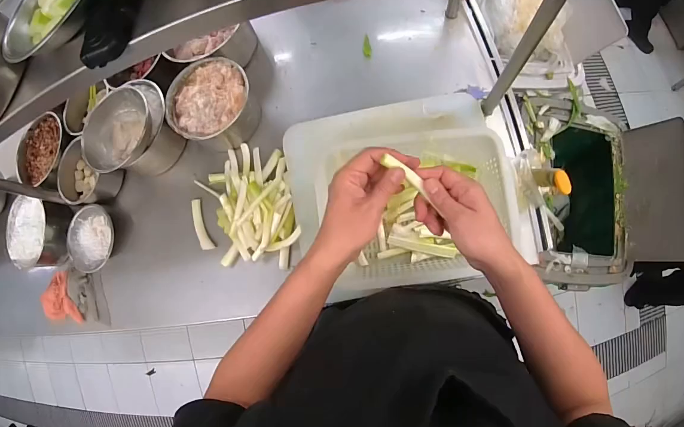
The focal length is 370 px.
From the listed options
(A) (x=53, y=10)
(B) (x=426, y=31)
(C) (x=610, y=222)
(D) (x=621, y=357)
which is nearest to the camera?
(A) (x=53, y=10)

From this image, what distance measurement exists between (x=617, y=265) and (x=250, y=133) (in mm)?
1000

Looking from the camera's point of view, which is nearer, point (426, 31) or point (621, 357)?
point (426, 31)

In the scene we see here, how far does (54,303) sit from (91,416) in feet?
5.742

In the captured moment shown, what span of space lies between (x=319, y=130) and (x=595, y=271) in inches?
30.88

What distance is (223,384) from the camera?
16.30 inches

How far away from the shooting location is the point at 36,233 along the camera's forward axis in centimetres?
67.9

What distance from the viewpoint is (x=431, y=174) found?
410mm

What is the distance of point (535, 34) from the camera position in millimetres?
416

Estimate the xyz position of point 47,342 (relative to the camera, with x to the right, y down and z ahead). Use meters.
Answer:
(-1.985, 0.848, 1.765)

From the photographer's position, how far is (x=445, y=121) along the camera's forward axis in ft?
2.281

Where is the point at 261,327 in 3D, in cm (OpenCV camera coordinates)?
(-9.4, 13.4, 41.0)

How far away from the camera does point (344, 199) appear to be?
40.1cm

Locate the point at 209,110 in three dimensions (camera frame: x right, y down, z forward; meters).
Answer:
(-0.250, -0.199, 0.649)

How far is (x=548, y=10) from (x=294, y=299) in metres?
0.480

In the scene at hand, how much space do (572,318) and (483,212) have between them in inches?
58.33

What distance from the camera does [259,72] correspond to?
30.58 inches

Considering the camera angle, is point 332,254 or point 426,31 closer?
point 332,254

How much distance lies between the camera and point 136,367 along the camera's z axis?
1668 mm

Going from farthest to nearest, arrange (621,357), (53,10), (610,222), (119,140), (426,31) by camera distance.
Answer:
(621,357), (610,222), (426,31), (119,140), (53,10)

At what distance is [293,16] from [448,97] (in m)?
0.419

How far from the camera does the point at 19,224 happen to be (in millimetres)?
705

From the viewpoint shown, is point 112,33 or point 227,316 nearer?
point 112,33
